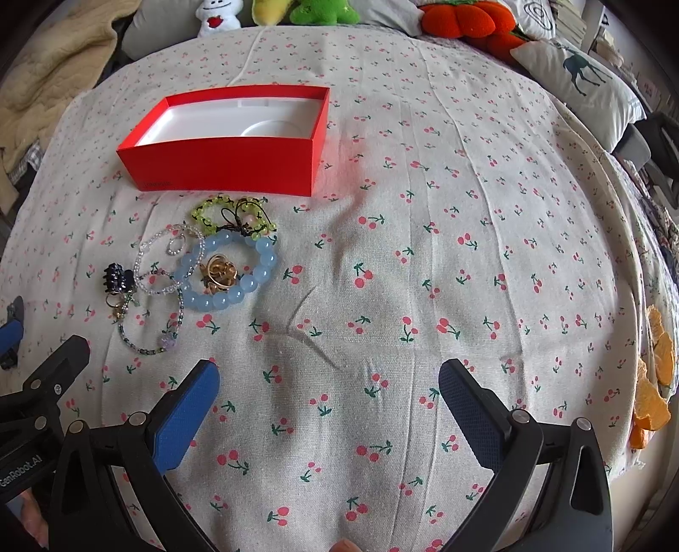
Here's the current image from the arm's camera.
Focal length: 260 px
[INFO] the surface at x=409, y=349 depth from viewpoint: 14 cm
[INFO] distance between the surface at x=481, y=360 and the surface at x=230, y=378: 16 cm
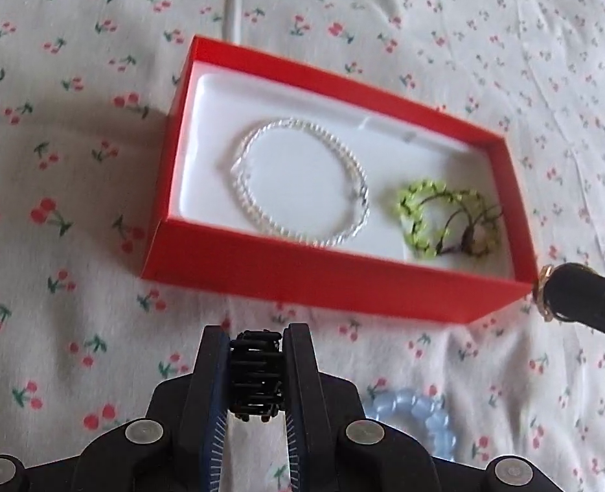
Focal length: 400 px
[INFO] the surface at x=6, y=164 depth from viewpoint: 18 cm
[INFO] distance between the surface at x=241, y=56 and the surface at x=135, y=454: 17 cm
